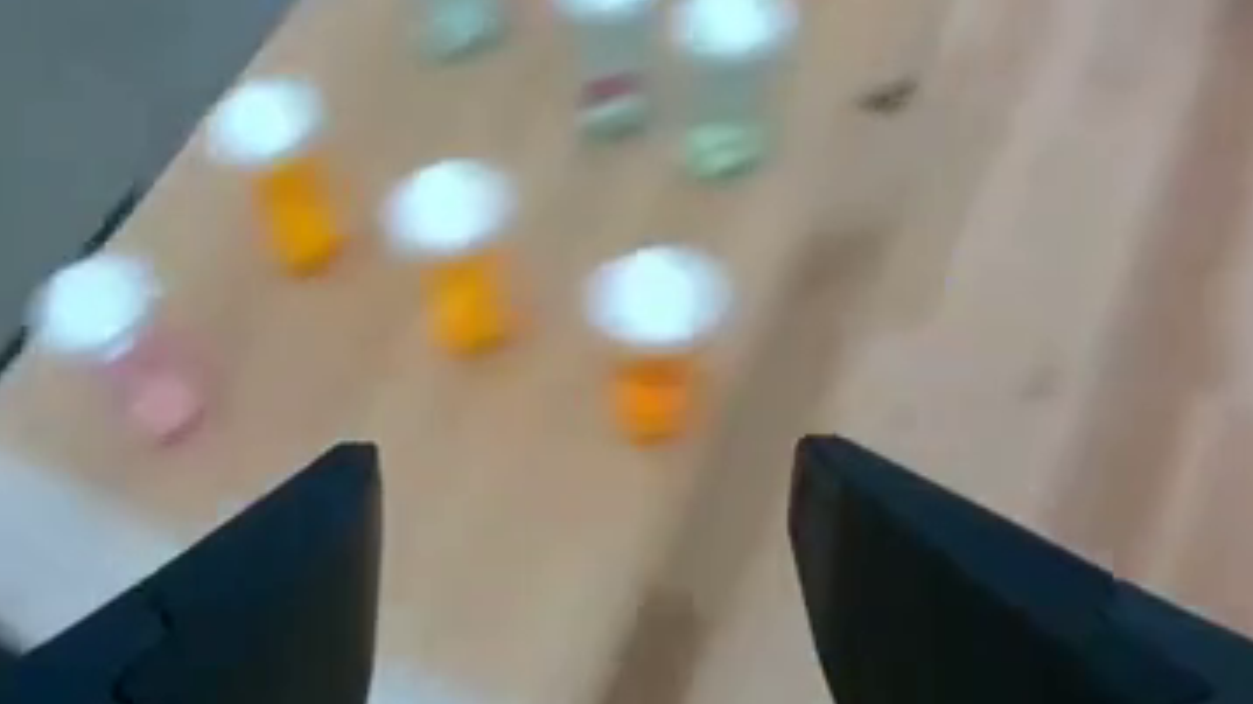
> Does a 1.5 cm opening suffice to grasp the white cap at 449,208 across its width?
no
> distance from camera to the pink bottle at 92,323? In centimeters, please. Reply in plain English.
It's about 28.0 cm away.
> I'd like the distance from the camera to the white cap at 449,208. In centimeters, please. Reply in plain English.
The camera is 28.4 cm from the white cap at 449,208.
